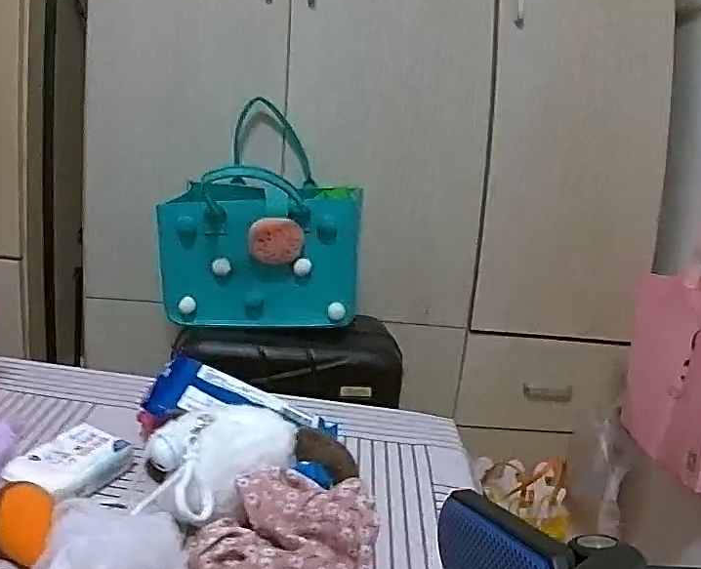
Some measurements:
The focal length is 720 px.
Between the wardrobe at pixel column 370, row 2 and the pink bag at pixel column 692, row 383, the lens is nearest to the pink bag.
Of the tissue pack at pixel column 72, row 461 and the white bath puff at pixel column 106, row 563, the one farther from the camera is the tissue pack.
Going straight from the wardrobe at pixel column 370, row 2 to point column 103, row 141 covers 20.3 inches.
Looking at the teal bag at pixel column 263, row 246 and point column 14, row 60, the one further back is point column 14, row 60.
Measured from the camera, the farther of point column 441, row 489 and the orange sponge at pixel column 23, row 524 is point column 441, row 489.
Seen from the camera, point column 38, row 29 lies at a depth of 50.4 inches.
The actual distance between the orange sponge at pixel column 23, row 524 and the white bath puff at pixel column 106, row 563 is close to 2.8 inches.
